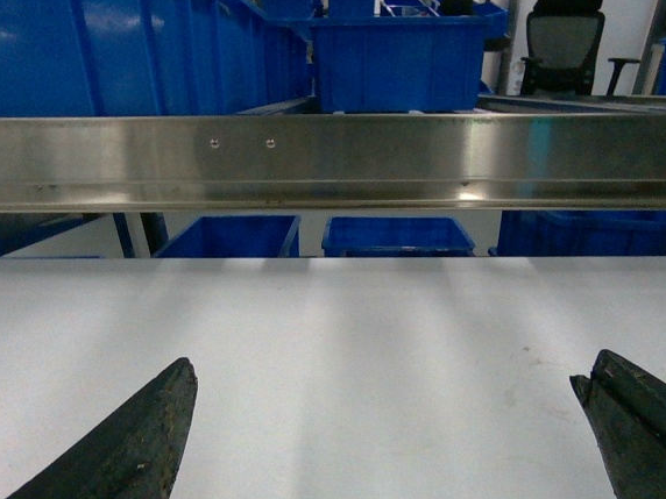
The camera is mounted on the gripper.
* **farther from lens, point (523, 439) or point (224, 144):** point (224, 144)
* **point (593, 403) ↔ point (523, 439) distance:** 27.5 cm
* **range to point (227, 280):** 54.3 cm
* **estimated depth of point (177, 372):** 9.1 cm
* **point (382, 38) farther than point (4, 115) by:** 42.3 cm
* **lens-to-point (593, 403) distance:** 9.6 cm
